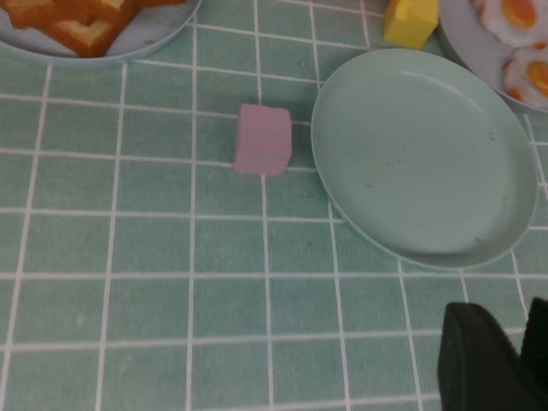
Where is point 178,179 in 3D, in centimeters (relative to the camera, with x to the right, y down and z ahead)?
(-6.5, -1.8, 35.6)

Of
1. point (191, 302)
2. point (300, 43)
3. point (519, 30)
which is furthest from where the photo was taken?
point (519, 30)

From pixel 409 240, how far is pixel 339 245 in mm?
55

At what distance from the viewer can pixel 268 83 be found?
40.6cm

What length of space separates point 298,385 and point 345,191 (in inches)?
5.52

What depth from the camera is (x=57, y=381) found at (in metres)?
0.294

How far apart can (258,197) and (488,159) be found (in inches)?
7.86

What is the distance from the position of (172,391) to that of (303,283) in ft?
0.346

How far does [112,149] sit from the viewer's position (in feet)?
1.166

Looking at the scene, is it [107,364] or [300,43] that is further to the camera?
[300,43]

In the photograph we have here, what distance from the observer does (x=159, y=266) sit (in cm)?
33.0

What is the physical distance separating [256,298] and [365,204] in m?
0.108

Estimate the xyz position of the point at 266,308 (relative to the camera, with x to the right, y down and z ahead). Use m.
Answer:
(-0.005, 0.067, 0.333)

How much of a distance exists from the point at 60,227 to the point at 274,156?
0.140 meters

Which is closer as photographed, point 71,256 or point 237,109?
point 71,256

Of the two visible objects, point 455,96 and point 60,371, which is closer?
point 60,371

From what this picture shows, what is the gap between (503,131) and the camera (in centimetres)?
42.5

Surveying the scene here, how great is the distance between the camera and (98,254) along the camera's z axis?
32.5 cm

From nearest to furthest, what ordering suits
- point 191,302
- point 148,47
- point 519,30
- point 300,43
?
point 191,302 → point 148,47 → point 300,43 → point 519,30

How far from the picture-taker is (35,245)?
0.320 metres

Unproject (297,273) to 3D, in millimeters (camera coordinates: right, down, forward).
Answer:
(16, 46, 347)

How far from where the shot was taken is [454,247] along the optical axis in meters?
0.379

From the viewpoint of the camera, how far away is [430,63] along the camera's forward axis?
16.98 inches
